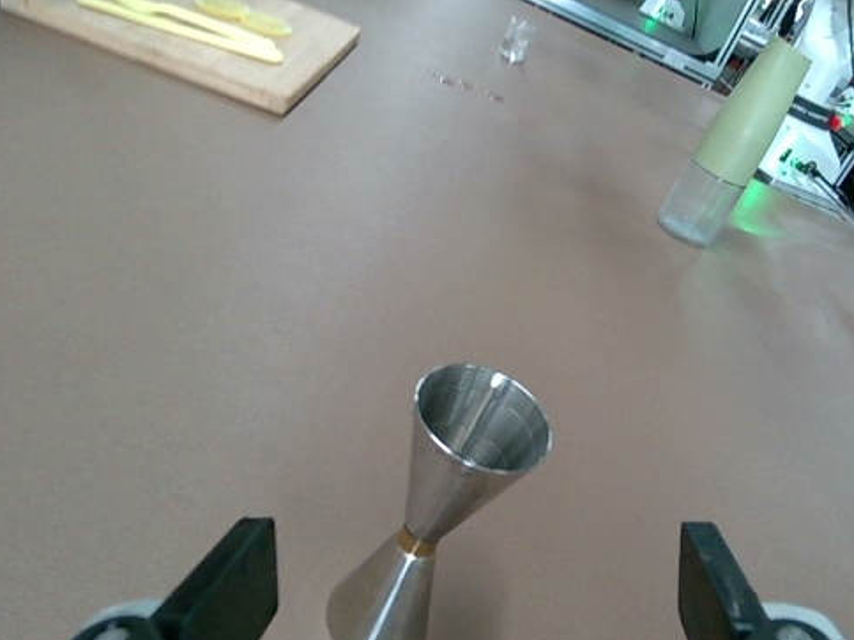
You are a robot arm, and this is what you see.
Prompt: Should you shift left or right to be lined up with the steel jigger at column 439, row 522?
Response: left

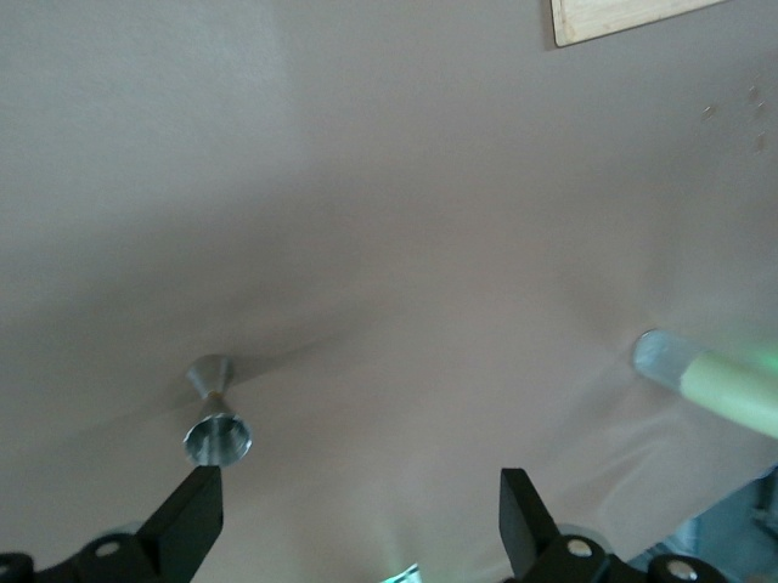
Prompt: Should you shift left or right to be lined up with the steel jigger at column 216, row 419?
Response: left

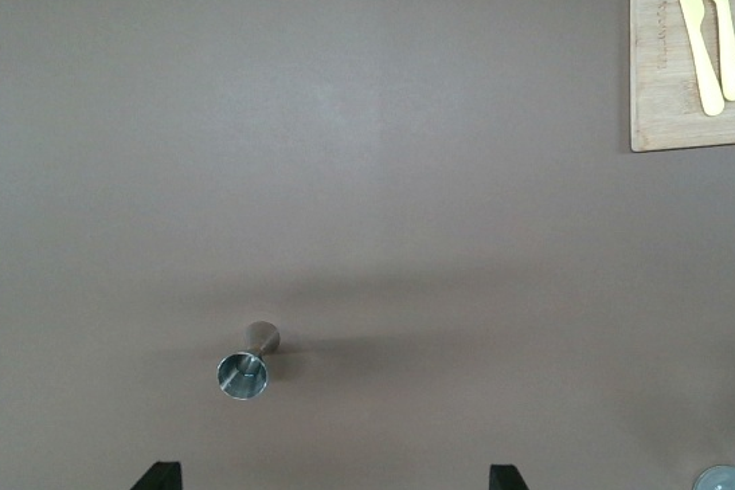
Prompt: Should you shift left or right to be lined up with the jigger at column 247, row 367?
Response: left

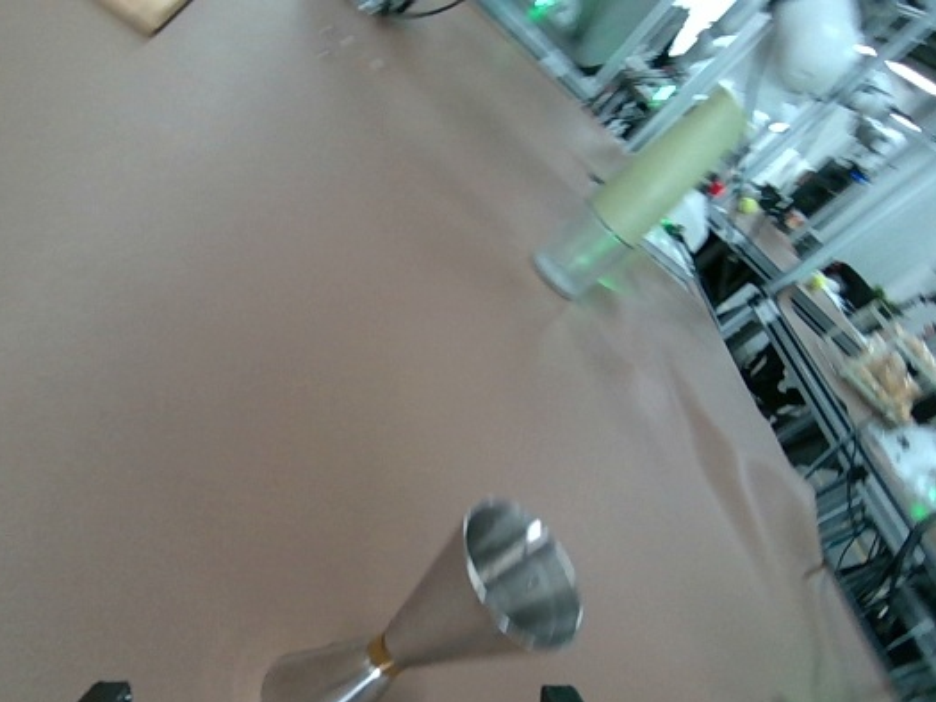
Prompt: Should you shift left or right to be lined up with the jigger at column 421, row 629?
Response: right

